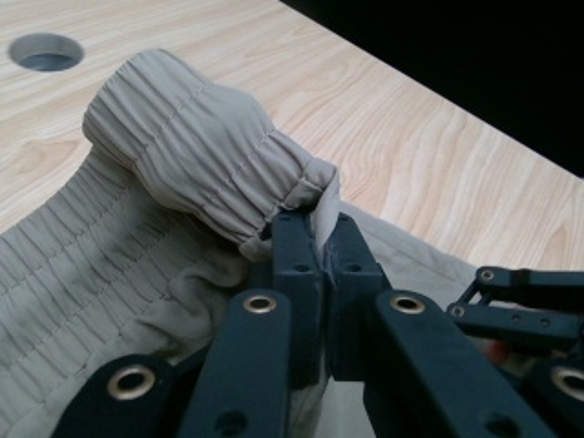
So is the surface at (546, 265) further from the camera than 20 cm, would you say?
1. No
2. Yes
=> 2.
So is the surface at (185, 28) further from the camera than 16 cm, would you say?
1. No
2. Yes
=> 2.
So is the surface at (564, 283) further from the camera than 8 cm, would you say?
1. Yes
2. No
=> 1.
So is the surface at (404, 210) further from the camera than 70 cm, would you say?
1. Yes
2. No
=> 2.
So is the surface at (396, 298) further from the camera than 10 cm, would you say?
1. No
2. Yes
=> 1.
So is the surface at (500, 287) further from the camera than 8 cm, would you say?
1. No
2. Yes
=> 2.
